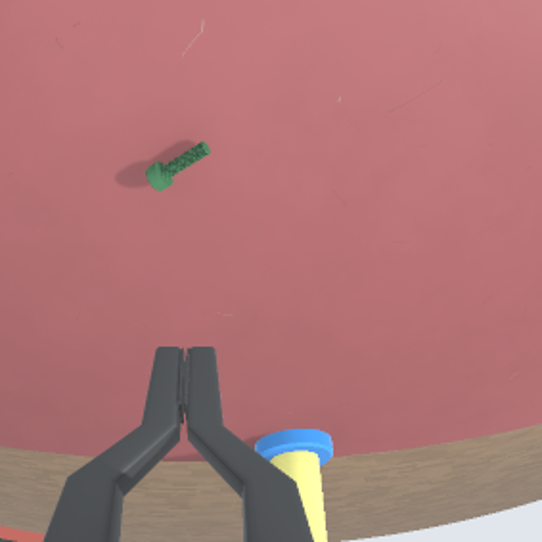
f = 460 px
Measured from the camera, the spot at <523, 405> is 52cm away.
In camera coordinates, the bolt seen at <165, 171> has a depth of 23cm.
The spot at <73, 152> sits 23cm from the camera.
